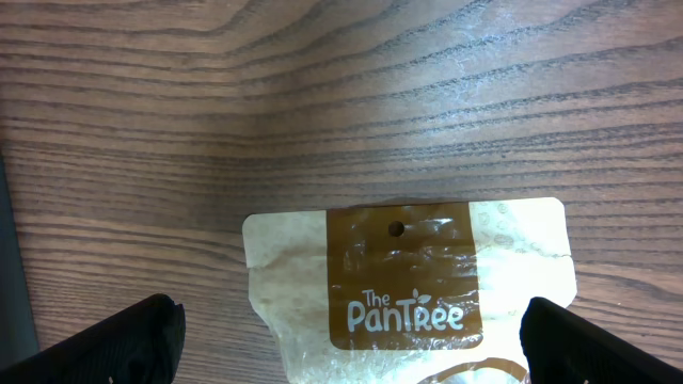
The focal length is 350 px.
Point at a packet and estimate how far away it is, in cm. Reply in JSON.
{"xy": [395, 287], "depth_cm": 16.1}
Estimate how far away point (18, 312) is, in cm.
19.7
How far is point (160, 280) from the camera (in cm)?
19.5
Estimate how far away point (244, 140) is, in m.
0.168
